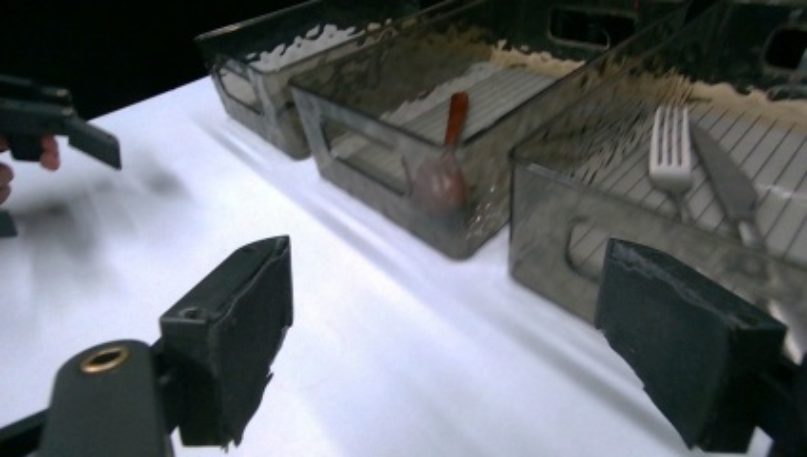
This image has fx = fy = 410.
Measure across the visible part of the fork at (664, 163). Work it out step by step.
Actual size ~ 2.6 cm
Endpoints: (649, 163), (691, 163)
Apparent size = 691 - 649 = 42 px
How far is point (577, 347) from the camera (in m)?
0.188
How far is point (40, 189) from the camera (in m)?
0.381
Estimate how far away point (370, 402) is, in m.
0.183
